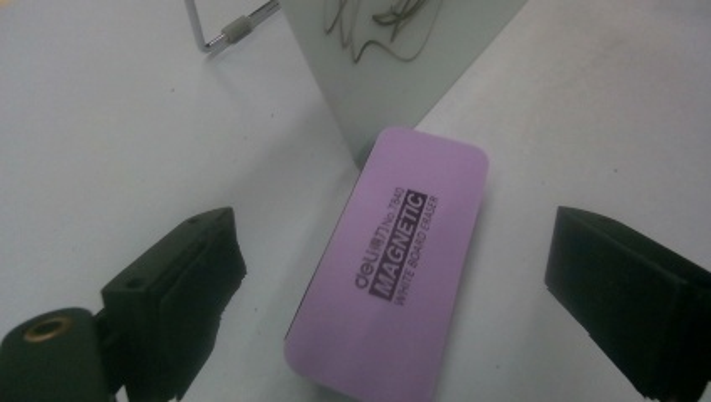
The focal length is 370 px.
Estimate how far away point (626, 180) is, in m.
0.18
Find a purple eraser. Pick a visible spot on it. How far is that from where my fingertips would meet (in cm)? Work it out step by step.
Where the fingertips would meet: pixel (386, 225), depth ~ 11.4 cm
Purple eraser: pixel (366, 337), depth ~ 12.3 cm
Forward = object depth - fingertip depth = 12.3 - 11.4 = 0.9 cm
Right of the fingertips ~ -0.6 cm
Down from the fingertips ~ 3.9 cm
Straight-line distance = sqrt(forward**2 + right**2 + down**2) = sqrt(0.9**2 + (-0.6)**2 + 3.9**2) = 4.0 cm
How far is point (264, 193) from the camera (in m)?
0.18
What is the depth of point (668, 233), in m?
0.17
